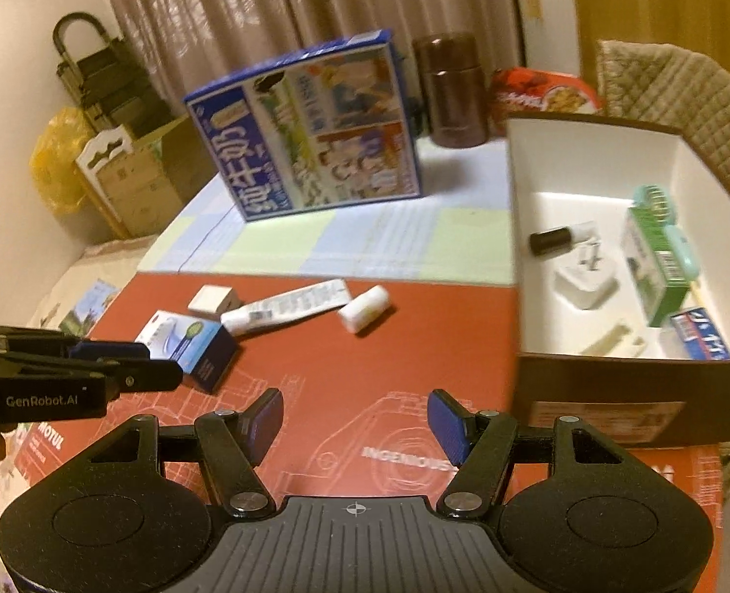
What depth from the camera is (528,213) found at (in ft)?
1.338

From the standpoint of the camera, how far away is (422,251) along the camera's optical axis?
40.8 cm

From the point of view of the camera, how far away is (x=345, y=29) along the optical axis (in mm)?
1184

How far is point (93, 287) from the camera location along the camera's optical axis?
0.878 meters

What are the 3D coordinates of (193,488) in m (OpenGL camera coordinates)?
(-0.148, -0.166, -0.262)

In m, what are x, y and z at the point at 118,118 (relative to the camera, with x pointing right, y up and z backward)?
(-1.250, 0.929, -1.400)

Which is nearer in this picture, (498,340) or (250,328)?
(498,340)

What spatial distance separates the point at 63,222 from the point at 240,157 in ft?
5.040

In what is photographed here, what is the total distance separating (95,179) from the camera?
1155 mm

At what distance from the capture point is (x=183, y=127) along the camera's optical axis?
1130mm

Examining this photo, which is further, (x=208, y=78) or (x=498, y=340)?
(x=208, y=78)

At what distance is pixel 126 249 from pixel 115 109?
857 millimetres

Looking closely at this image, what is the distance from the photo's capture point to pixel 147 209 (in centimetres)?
121.3

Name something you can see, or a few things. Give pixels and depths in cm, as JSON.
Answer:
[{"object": "red snack pack", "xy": [542, 93], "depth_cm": 46.7}, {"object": "brown jar", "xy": [452, 93], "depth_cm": 50.5}]

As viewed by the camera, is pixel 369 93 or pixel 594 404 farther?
pixel 369 93

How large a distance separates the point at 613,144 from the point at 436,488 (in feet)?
1.388

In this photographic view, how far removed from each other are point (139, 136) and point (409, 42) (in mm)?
1396

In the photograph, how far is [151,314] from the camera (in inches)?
17.85
